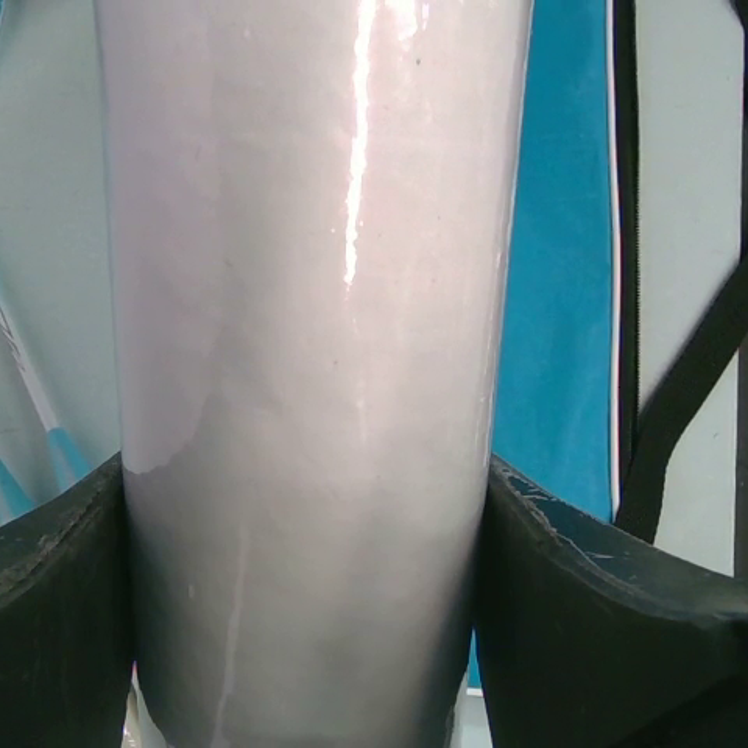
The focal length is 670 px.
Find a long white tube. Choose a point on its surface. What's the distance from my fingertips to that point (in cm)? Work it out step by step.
Where the fingertips would meet: pixel (308, 456), depth: about 14.9 cm
Long white tube: pixel (314, 123), depth: about 7.9 cm
Ahead = object depth - fingertip depth = 7.9 - 14.9 = -7.0 cm
Right of the fingertips: about 0.1 cm
Down from the fingertips: about -4.8 cm
Distance = sqrt(ahead^2 + right^2 + down^2) = sqrt((-7.0)^2 + 0.1^2 + (-4.8)^2) = 8.5 cm
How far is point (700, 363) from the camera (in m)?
0.296
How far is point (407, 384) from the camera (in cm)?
9.0
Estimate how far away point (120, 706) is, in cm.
11.4
